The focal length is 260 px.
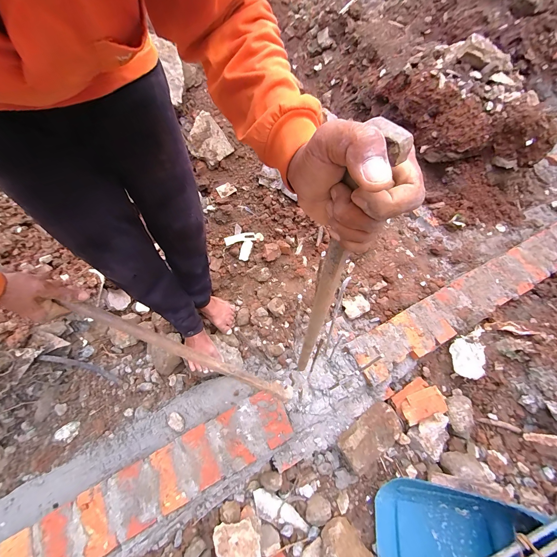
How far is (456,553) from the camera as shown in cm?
66.3

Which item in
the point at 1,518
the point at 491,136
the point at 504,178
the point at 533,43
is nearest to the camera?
the point at 1,518

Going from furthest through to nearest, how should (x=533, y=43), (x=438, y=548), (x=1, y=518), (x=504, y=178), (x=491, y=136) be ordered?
(x=533, y=43) > (x=504, y=178) > (x=491, y=136) > (x=1, y=518) > (x=438, y=548)

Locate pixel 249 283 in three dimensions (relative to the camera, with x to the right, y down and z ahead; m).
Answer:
(-0.118, 0.021, 1.059)

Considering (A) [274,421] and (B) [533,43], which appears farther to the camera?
(B) [533,43]

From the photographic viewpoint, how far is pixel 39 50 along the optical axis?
197 millimetres

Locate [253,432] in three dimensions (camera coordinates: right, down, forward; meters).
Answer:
(-0.074, 0.455, 0.778)

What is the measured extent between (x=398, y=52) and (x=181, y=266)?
62.46 inches

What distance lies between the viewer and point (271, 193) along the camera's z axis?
1070mm

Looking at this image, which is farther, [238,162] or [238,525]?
[238,162]

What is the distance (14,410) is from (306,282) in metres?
1.017

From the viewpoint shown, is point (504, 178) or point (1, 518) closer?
point (1, 518)

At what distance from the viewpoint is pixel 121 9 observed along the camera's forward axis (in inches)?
8.47

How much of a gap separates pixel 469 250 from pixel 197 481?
4.480ft

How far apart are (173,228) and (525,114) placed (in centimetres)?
138.5

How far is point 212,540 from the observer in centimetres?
69.7

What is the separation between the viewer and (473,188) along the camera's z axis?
1.243 meters

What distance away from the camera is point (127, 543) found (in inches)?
26.35

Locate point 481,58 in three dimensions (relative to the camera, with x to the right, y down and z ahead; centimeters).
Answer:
(83.9, -90.7, 108.5)

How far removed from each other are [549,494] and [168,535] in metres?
1.035

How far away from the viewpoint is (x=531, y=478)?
74.3cm

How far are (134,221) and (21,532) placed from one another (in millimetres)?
853

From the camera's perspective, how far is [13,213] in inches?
33.71
